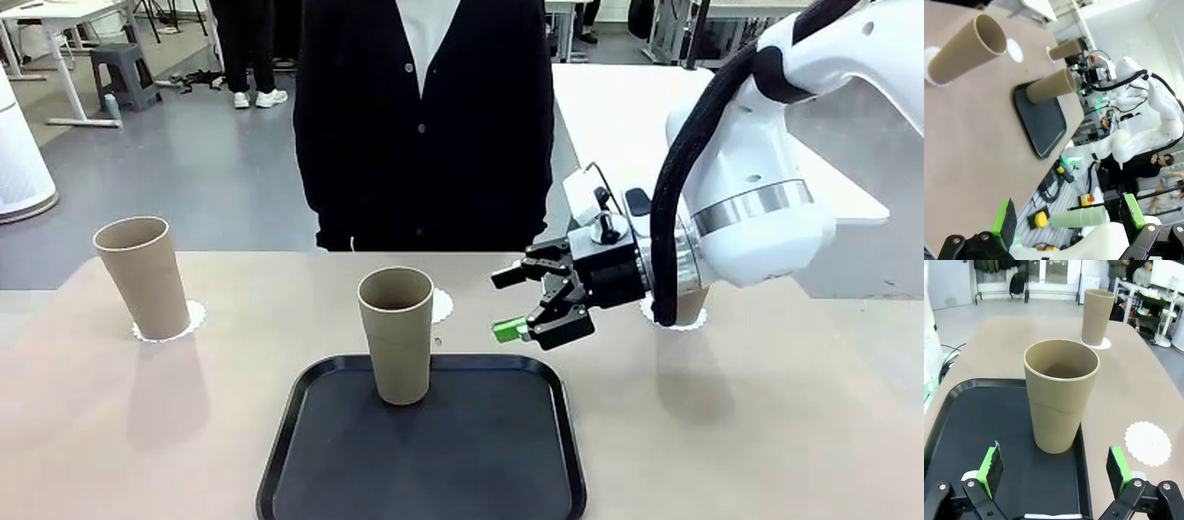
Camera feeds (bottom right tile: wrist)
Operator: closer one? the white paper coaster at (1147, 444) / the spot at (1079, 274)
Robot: white paper coaster at (1147, 444)
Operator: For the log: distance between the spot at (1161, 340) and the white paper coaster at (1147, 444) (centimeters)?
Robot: 274.7
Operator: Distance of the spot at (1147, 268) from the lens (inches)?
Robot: 111.7
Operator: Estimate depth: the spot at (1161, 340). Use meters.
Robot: 2.527
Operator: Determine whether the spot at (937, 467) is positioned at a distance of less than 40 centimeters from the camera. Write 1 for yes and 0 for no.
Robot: 1
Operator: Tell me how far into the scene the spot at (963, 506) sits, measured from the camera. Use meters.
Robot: 0.088
